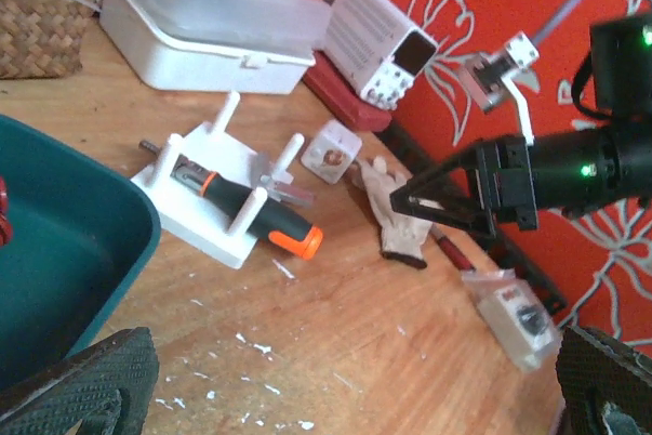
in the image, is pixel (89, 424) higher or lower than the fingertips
Lower.

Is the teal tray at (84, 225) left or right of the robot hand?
Left.

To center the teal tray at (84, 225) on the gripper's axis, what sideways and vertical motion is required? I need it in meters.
Left 0.200 meters and down 0.078 meters.

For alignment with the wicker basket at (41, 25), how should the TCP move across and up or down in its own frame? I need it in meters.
Left 0.270 meters and up 0.052 meters.

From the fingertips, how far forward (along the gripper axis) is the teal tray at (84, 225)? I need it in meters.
0.194 meters.

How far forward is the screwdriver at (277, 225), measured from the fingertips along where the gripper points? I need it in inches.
10.2 inches.

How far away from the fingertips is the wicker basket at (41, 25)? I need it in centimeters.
41.4 centimeters.

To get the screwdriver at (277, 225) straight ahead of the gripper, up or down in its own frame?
Down.

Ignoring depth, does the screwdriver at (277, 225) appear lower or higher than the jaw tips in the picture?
Higher.

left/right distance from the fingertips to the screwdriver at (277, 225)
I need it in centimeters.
Left 7.2 centimeters.

